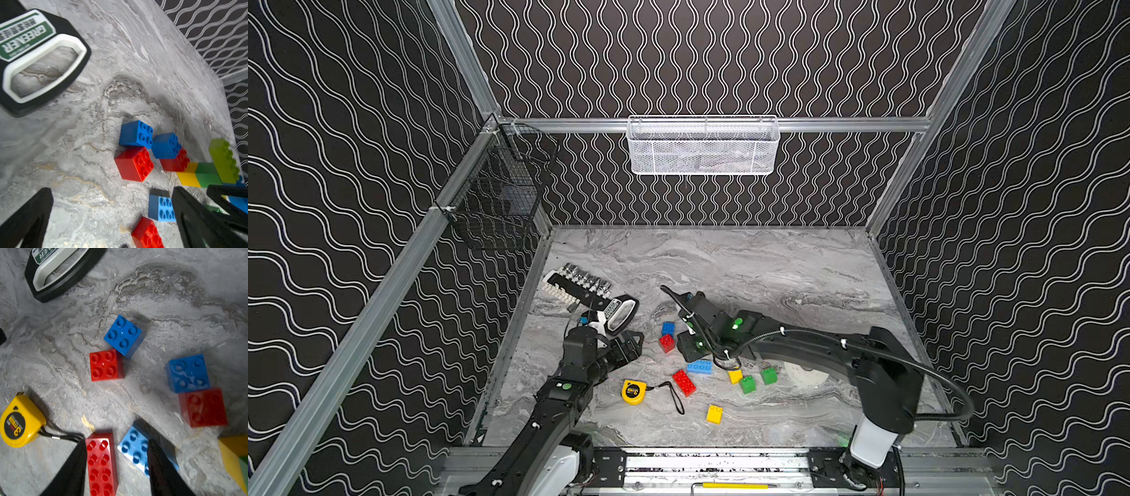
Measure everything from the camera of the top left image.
- Going 5.8 inches along the direction the fingers point: short of the lime brick at (222, 163) still? Write 1 for yes and 0 for no.
= 0
- How big is the sideways gap from the hand to the lime brick at (222, 163), and which way in inches?
= right by 7.0
